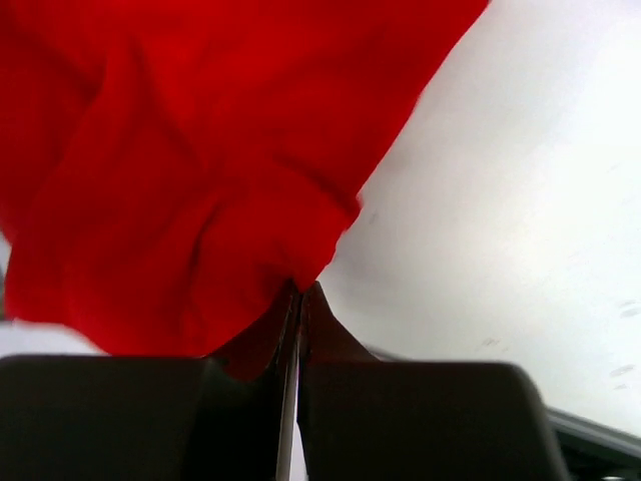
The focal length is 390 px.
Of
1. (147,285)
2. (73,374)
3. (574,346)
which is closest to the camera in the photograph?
(73,374)

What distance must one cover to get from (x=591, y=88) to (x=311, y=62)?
102 millimetres

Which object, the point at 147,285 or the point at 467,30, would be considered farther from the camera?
the point at 147,285

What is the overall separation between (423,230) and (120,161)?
146 millimetres

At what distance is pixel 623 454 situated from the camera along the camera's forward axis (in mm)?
285

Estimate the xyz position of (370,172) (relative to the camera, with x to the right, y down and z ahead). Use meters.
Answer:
(0.022, -0.032, 0.172)

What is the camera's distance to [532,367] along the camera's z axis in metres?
0.245

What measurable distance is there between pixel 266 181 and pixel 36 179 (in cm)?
11.4

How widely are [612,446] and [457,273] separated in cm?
20.8

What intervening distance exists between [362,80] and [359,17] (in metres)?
0.022

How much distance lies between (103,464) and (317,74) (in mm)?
150

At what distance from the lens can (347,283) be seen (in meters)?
0.227

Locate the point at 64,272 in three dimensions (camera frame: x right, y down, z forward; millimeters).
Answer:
(-127, 13, 192)

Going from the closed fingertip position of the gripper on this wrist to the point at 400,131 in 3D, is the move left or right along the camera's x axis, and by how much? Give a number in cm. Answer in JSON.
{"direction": "right", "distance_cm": 3.9}

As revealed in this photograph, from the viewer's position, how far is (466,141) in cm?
16.0

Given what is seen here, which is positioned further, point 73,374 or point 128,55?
point 128,55

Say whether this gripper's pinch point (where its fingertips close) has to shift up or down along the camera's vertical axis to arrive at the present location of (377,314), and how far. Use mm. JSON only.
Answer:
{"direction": "down", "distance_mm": 25}

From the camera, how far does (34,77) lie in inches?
6.82

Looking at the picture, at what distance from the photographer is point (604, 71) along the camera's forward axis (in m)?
0.134

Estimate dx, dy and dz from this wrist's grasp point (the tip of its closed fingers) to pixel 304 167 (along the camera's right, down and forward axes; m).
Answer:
(-0.001, -0.051, 0.023)

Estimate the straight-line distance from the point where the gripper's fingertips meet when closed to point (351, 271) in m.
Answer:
0.075

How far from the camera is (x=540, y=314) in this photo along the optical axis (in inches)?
8.41

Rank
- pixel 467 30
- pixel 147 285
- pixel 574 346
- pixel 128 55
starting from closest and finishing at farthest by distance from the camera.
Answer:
pixel 467 30, pixel 128 55, pixel 147 285, pixel 574 346

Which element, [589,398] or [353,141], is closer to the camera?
[353,141]

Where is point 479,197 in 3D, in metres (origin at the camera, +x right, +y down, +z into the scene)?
(0.071, -0.022, 0.175)

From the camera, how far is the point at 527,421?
31mm

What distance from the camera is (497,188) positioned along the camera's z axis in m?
0.170
